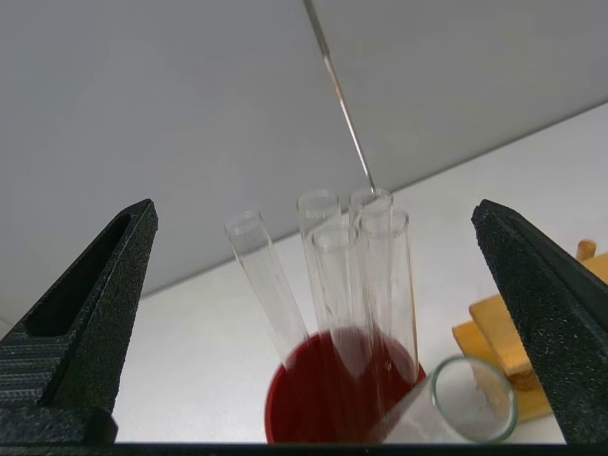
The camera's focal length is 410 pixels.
Query: What depth does the camera see the dark red cup at <318, 392> at in cm?
Result: 22.9
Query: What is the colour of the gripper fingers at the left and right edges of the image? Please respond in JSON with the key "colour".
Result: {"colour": "black"}
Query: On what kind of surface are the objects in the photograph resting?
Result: A plain white surface
Query: I'm trying to tell which is farther from the camera, the surface at <300, 409> or the surface at <415, 276>.
Result: surface at <415, 276>
Query: please estimate depth for the surface at <565, 132>
(in cm)
Result: 36.7
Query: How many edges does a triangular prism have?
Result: A triangular prism has nine edges.
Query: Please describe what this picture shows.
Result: Between two dark gripper fingers, several clear tubes stand in a red container on a white surface, with another clear cylindrical object in front and some yellowish-brown blocks to the right.
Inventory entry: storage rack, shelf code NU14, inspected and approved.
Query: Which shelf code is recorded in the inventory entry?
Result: NU14
